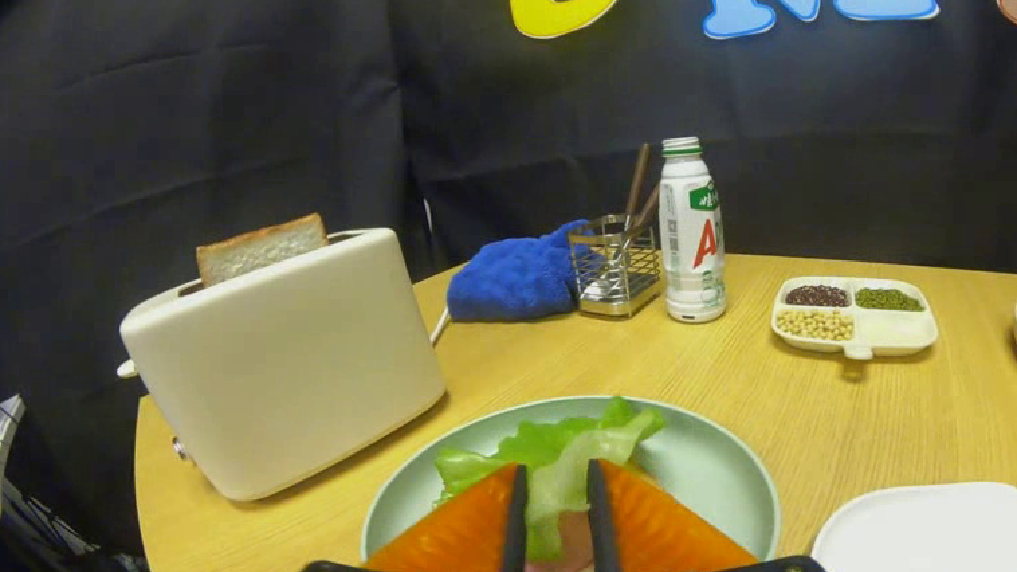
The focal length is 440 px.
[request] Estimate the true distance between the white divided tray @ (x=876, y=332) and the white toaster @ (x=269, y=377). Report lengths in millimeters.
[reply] 472
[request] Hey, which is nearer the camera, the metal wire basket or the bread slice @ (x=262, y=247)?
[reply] bread slice
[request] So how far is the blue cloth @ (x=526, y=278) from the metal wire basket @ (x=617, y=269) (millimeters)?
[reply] 105
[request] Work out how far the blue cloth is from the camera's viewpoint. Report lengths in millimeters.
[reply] 503
